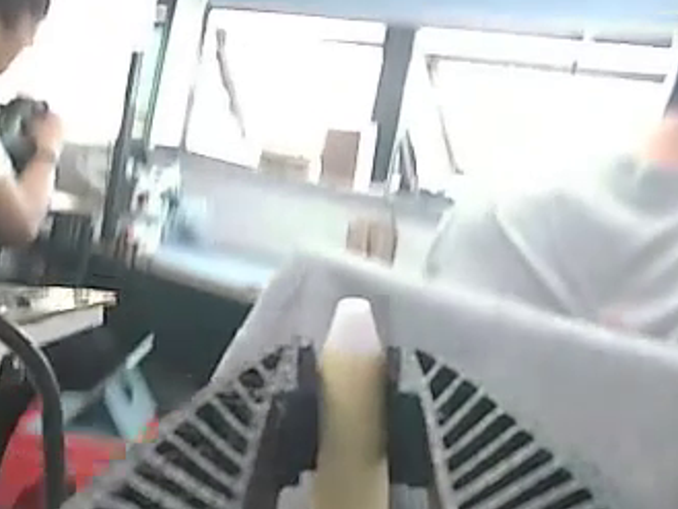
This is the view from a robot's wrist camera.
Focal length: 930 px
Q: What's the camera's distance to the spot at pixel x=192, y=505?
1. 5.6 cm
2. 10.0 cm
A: 2. 10.0 cm
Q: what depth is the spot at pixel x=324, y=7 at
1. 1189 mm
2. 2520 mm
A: 2. 2520 mm
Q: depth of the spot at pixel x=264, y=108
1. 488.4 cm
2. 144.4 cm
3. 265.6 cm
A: 3. 265.6 cm
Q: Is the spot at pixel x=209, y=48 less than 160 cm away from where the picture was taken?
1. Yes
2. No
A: 2. No
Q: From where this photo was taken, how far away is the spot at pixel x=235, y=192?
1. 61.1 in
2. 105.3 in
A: 2. 105.3 in
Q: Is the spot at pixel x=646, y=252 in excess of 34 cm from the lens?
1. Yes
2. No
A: 1. Yes
